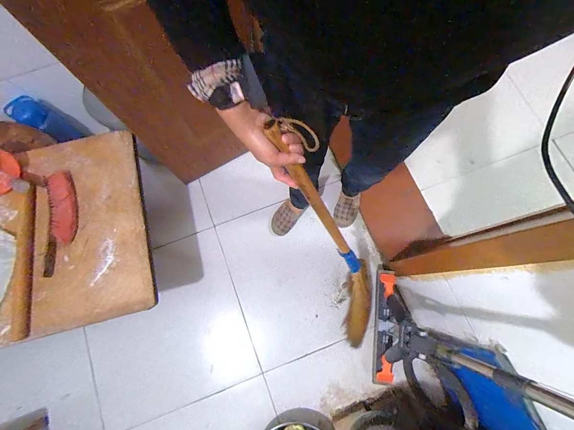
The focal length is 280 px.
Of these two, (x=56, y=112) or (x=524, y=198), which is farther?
(x=524, y=198)

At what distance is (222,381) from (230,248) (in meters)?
0.51

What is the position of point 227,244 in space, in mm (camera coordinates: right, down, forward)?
(-251, 124, 1185)

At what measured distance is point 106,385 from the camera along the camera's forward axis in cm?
97.3

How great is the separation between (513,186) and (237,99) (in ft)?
4.37

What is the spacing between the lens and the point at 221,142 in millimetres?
1215

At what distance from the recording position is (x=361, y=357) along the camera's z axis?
3.656 feet

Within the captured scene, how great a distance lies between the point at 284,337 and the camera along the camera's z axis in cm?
111.2

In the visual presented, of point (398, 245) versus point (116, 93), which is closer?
point (116, 93)

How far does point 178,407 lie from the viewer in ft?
3.35

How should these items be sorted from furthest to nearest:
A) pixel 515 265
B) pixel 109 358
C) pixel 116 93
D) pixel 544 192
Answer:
pixel 544 192
pixel 109 358
pixel 116 93
pixel 515 265

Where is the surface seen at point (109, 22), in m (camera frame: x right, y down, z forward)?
(-0.393, -0.426, 0.623)

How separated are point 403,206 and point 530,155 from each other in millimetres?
565

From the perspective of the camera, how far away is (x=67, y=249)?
83.5cm

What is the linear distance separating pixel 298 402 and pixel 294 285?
424mm

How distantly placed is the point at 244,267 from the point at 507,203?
1.15m

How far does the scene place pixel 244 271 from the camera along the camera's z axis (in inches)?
45.65

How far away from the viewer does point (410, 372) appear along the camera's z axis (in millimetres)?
1067

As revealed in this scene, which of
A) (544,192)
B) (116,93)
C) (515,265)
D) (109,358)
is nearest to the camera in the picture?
(515,265)

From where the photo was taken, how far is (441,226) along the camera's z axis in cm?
126.6

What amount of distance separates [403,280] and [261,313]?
55.7 centimetres

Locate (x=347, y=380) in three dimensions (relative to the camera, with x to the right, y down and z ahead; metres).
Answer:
(0.231, 0.637, 1.082)
